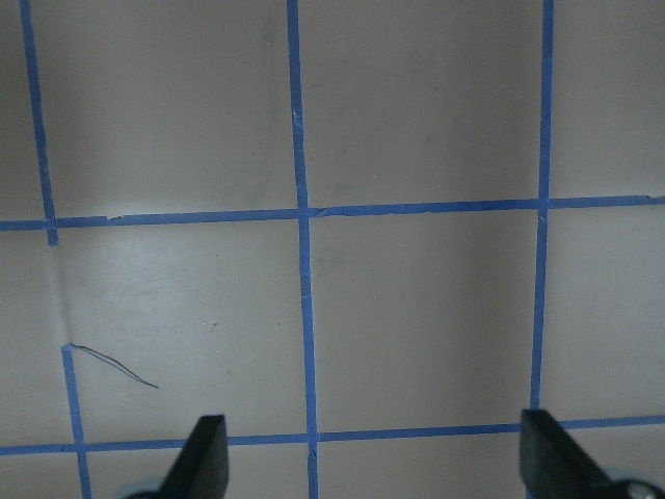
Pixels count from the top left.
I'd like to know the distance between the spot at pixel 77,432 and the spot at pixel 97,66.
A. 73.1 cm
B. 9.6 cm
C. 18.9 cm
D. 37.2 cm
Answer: D. 37.2 cm
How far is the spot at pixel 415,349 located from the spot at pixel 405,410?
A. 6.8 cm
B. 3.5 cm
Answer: A. 6.8 cm
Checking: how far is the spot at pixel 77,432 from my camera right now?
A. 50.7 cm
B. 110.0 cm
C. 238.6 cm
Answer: A. 50.7 cm
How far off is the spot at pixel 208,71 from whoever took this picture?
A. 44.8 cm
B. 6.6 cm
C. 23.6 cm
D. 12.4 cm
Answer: A. 44.8 cm
